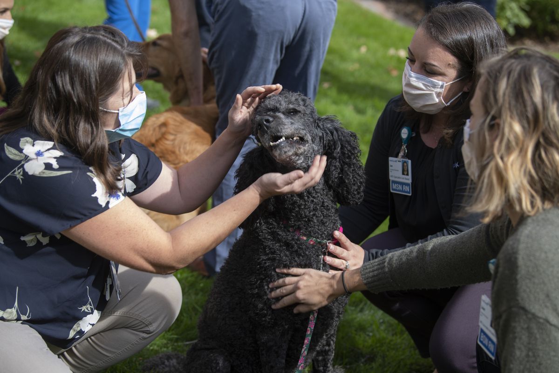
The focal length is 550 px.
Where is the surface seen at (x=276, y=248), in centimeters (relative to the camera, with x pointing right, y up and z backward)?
(-1, -25, -218)

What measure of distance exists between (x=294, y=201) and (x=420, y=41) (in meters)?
0.96

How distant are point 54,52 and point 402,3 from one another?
10150mm

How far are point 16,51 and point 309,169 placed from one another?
5469mm

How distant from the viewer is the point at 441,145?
249 centimetres

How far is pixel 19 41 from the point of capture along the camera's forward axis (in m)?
6.61

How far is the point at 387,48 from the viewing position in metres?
7.86

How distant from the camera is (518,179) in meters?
1.50

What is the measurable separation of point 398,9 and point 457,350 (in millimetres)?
9567

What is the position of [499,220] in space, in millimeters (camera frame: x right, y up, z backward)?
(747, -116, -1851)

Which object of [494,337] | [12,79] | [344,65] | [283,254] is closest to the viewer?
[494,337]

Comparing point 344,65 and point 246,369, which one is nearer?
point 246,369

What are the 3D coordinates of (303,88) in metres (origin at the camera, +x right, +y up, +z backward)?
(0.15, 0.60, -3.32)

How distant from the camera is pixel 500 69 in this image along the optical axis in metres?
1.58

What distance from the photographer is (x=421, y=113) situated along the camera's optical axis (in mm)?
2648

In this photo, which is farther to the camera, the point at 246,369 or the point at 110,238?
the point at 246,369

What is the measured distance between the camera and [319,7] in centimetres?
310

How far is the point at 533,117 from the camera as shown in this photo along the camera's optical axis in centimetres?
149

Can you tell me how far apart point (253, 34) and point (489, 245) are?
1.74m

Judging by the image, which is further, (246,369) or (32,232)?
(246,369)

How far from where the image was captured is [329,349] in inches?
94.6

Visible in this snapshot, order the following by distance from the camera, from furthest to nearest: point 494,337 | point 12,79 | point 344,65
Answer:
point 344,65
point 12,79
point 494,337

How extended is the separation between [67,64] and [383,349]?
6.99 feet
